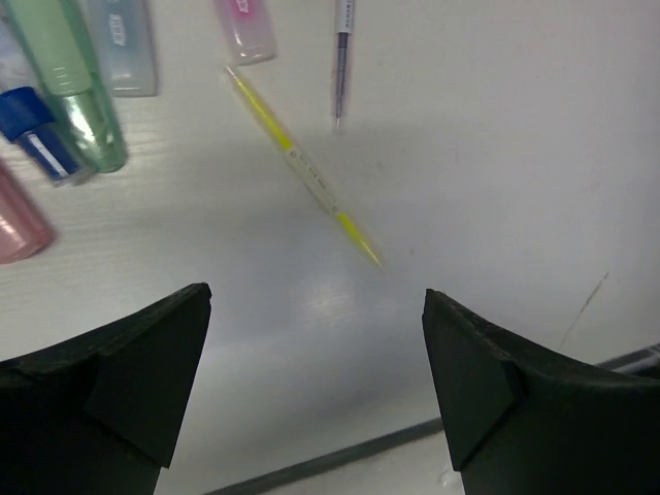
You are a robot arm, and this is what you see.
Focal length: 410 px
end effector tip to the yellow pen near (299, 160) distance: 112 mm
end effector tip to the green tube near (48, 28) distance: 166 mm
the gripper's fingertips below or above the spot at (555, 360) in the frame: above
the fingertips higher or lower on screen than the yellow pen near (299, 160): lower
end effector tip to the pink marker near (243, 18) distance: 147 mm
